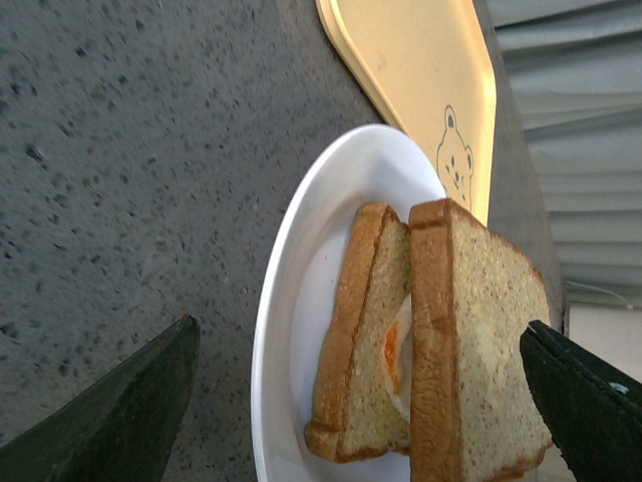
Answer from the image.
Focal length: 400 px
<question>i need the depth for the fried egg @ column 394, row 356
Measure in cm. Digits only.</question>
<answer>18.8</answer>
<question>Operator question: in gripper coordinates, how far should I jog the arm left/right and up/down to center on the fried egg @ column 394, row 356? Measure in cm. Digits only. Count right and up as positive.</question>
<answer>[2.6, -7.0]</answer>
